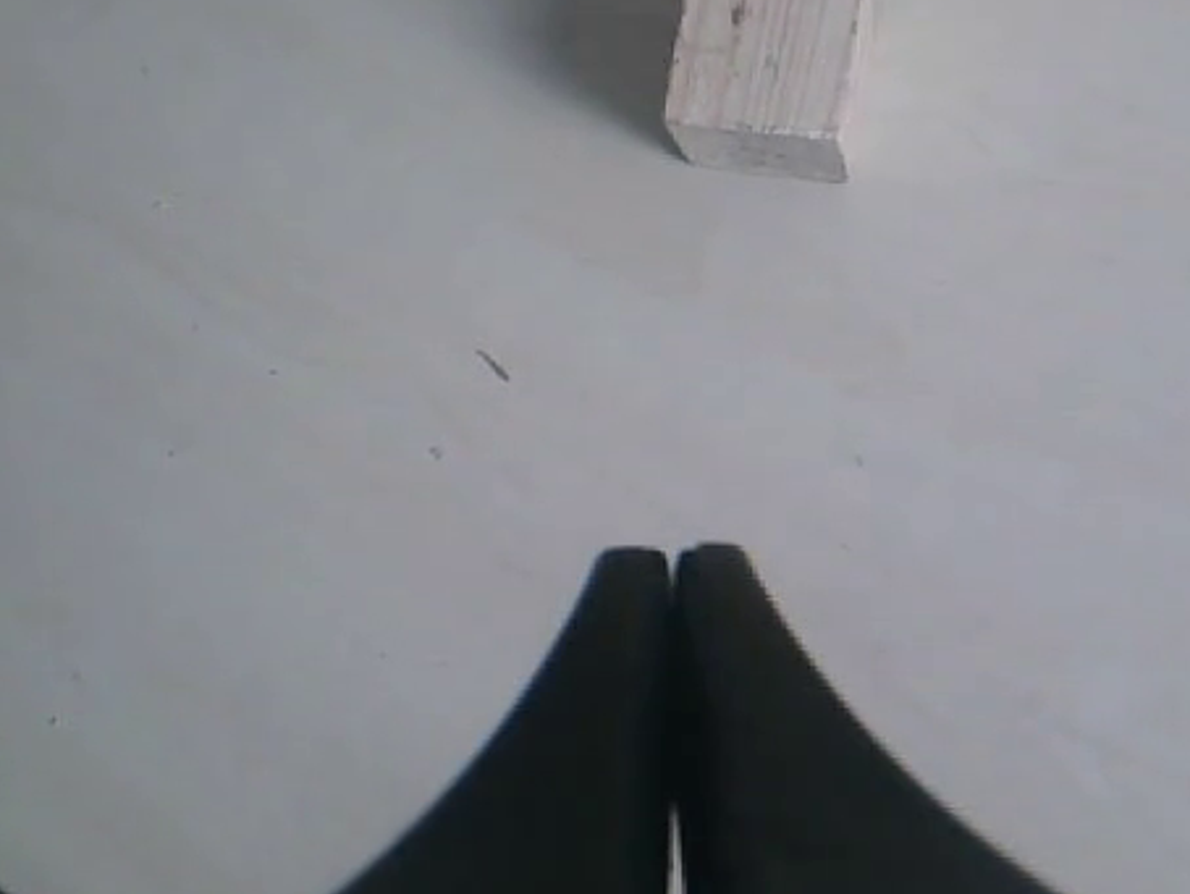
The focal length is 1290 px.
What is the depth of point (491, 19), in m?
0.424
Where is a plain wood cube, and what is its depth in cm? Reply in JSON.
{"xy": [769, 53], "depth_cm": 35.0}
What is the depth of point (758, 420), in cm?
38.4
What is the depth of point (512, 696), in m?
0.388
